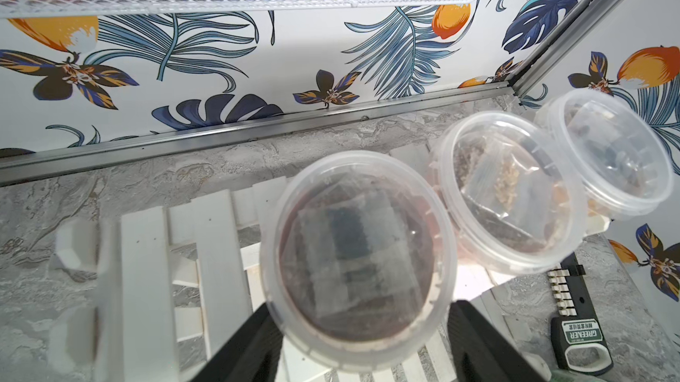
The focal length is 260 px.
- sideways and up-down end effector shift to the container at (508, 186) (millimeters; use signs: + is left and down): -64, -29
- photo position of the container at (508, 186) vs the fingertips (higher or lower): higher
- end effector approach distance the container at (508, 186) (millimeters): 40
